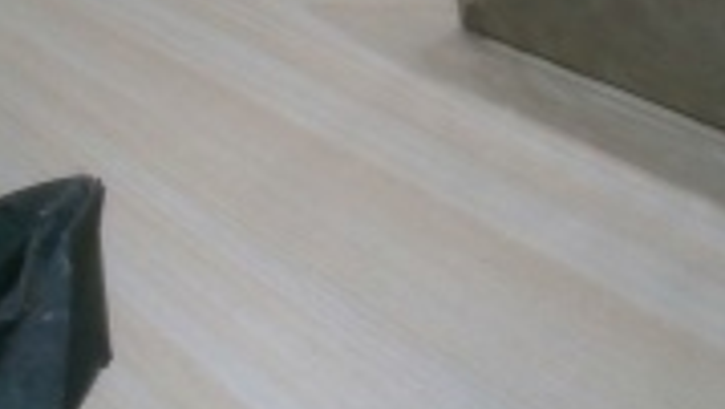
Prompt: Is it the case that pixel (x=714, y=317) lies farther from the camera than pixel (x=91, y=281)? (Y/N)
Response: Y

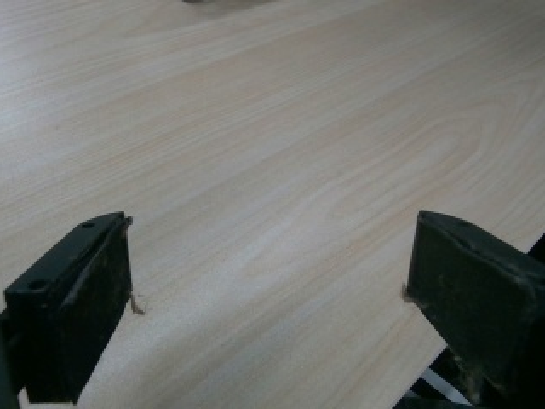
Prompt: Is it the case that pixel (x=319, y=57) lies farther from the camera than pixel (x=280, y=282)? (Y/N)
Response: Y

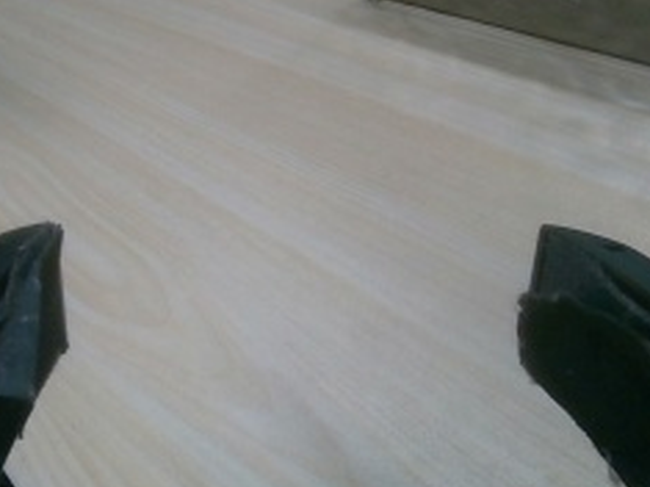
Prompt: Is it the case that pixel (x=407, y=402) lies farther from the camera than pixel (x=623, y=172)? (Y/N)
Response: N

